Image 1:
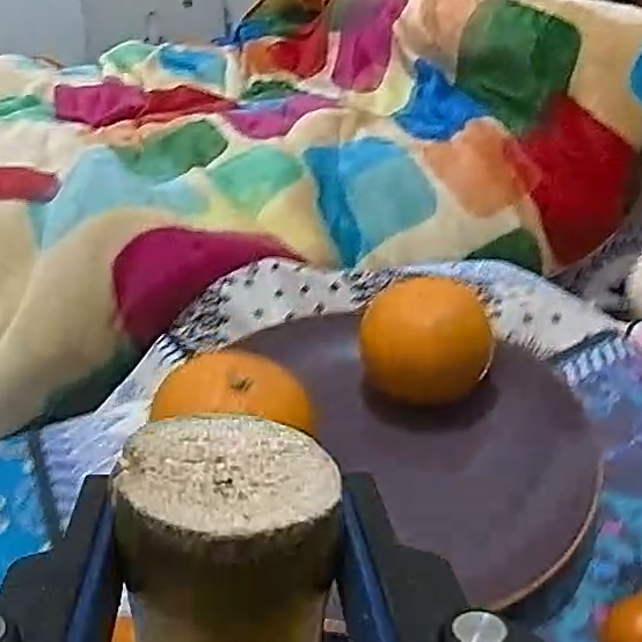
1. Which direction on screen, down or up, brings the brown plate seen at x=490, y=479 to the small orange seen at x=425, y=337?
up
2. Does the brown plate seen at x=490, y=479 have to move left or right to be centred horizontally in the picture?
left
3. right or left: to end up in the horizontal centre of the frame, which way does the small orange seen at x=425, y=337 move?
left
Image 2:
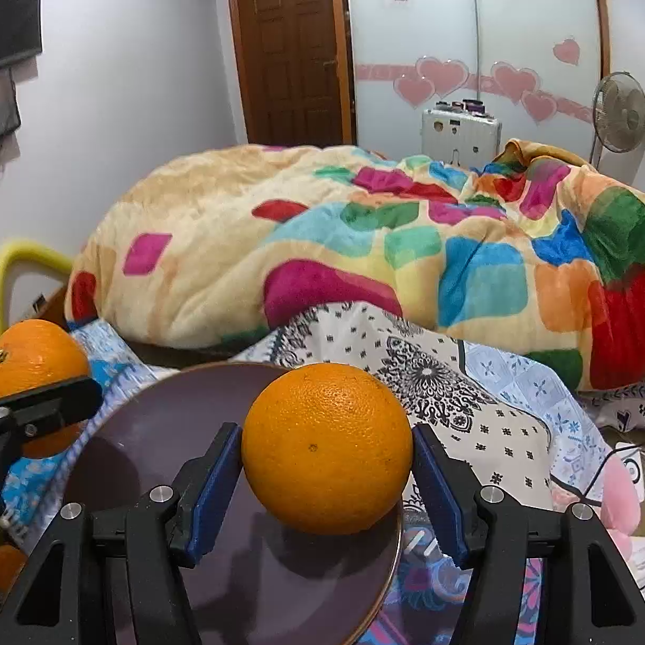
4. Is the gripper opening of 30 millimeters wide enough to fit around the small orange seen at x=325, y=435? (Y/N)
N
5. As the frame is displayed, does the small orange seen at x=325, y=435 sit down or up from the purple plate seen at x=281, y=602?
up
